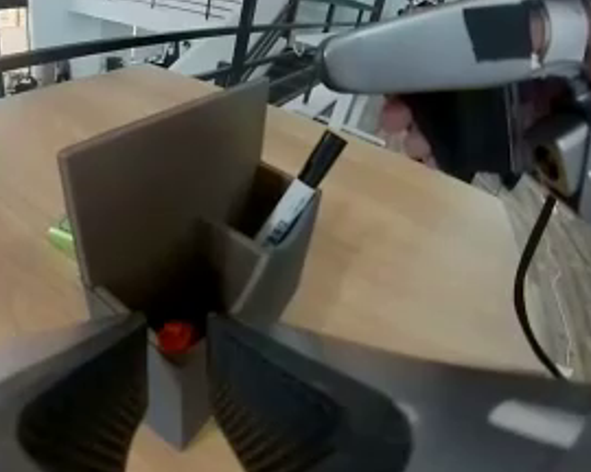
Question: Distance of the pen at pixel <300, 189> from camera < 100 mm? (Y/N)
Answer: N

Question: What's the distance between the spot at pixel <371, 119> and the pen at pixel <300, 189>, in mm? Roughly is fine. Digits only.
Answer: 2559

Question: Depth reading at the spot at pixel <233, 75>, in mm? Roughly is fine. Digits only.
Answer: 1293

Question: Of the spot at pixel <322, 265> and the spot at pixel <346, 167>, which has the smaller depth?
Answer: spot at pixel <322, 265>

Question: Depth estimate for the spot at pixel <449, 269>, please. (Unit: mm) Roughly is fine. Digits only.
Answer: 384

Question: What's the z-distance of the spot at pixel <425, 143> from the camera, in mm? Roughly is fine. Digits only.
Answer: 167

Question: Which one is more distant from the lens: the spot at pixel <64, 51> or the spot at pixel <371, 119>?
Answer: spot at pixel <371, 119>

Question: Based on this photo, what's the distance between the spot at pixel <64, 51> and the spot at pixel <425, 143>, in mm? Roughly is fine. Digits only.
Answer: 780

